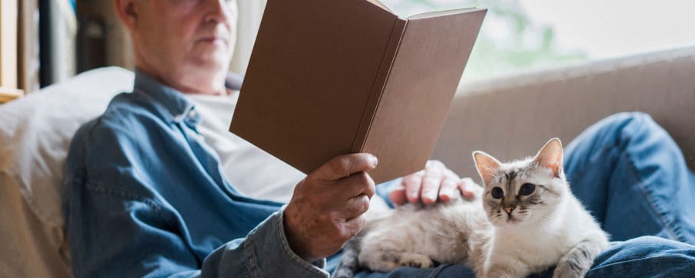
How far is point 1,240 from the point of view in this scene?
140 cm

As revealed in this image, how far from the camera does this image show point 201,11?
1.62m

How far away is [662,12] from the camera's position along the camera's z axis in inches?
84.4

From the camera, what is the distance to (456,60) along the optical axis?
111 cm

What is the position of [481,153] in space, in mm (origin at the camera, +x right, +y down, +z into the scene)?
(269, 29, 1197)

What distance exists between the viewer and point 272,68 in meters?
0.96

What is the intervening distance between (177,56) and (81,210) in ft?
1.66

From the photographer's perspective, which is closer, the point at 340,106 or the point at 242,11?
the point at 340,106

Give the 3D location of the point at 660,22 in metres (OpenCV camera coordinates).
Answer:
(1.13, -0.42, 2.15)

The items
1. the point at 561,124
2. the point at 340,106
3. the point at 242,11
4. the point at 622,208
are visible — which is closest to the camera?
the point at 340,106

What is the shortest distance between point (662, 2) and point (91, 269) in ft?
6.69

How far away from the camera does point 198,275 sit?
112 cm

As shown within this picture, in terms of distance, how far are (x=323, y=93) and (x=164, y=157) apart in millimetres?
631

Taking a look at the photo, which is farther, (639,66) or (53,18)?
(53,18)

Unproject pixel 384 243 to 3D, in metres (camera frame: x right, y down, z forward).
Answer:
(0.08, 0.23, 1.33)

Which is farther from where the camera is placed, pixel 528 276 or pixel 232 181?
pixel 232 181

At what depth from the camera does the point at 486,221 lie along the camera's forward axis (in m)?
1.27

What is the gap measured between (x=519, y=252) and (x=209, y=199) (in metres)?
0.70

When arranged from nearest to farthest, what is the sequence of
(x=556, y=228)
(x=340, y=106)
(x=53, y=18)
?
1. (x=340, y=106)
2. (x=556, y=228)
3. (x=53, y=18)

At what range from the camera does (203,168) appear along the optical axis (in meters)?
1.40

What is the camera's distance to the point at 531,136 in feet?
6.08

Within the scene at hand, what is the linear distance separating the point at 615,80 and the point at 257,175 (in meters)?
1.07

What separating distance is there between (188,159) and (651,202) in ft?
3.57
